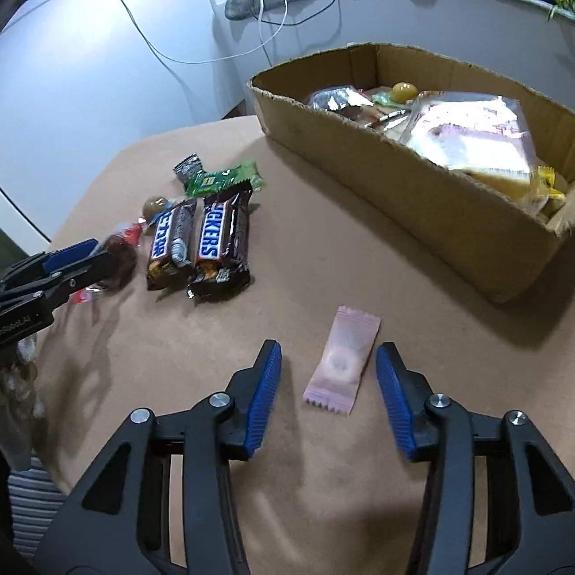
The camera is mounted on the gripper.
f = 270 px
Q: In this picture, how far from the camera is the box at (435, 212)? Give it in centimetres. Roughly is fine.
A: That's 11 centimetres.
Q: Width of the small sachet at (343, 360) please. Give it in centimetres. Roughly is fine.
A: 2 centimetres wide.
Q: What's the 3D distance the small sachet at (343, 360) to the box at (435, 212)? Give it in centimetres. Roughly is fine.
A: Roughly 8 centimetres in a straight line.
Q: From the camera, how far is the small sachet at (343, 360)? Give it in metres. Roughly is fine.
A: Its depth is about 0.12 metres.
